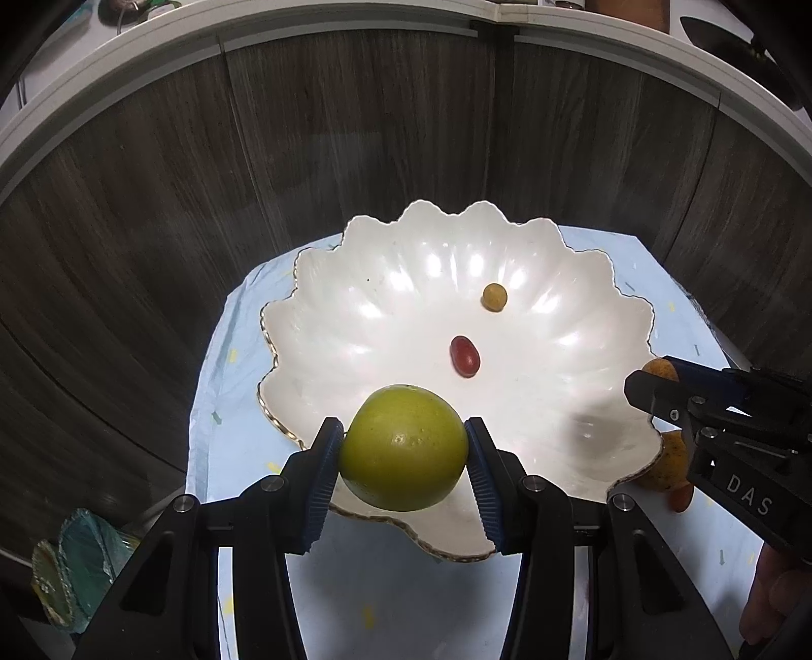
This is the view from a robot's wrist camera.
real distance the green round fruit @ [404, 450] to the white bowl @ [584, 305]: 22.7 centimeters.
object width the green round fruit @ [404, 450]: 4.0 centimeters.
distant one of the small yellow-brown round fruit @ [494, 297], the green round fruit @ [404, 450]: The small yellow-brown round fruit.
